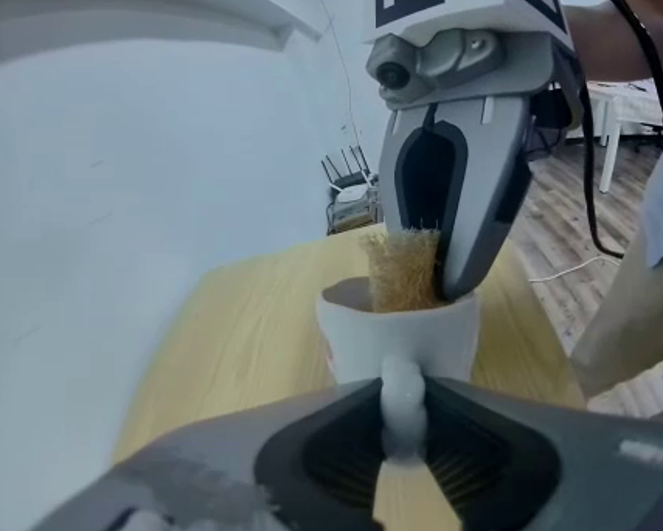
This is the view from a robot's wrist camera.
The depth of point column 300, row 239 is 107 centimetres.
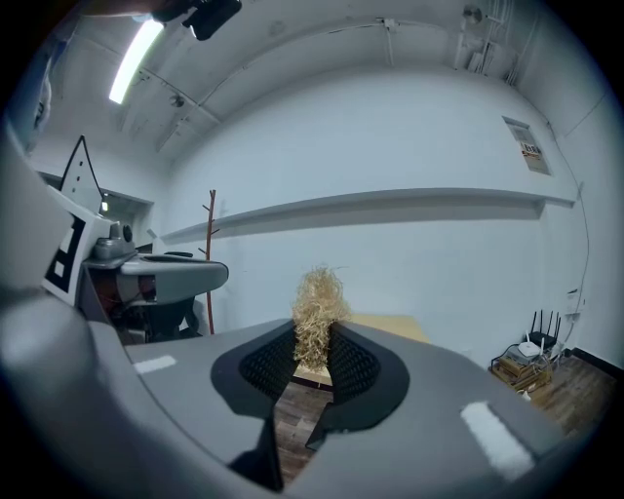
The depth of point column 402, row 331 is 57 centimetres.
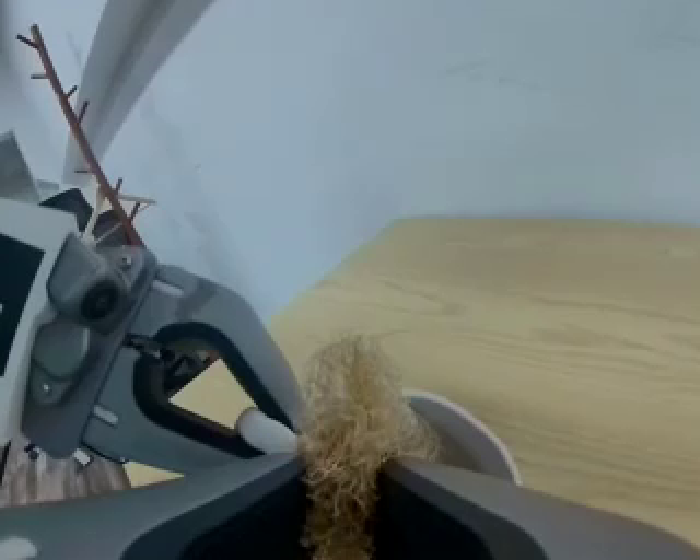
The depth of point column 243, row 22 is 56 centimetres.
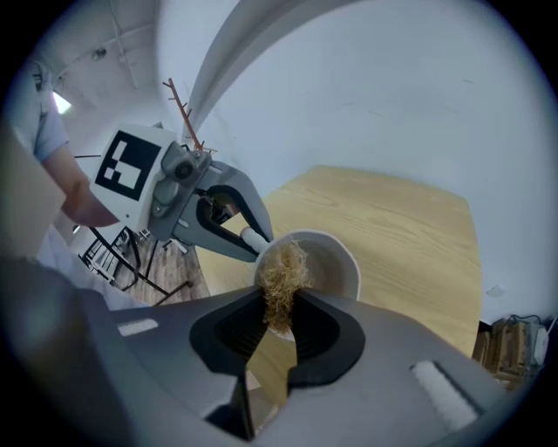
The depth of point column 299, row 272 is 9 centimetres.
